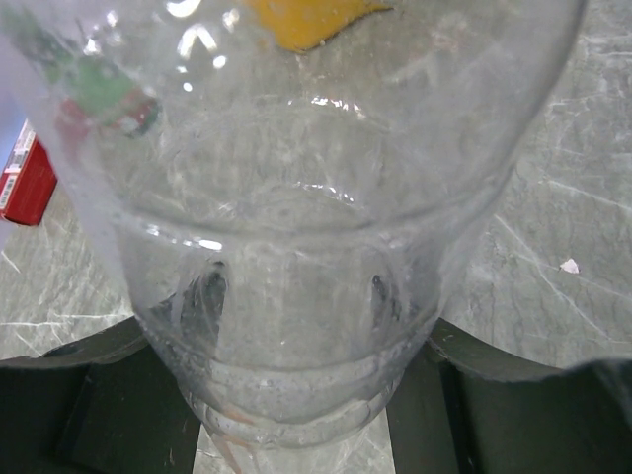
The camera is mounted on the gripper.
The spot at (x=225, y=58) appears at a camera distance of 354 millimeters.
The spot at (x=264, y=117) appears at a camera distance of 330 millimeters.
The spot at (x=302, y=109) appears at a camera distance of 329 millimeters.
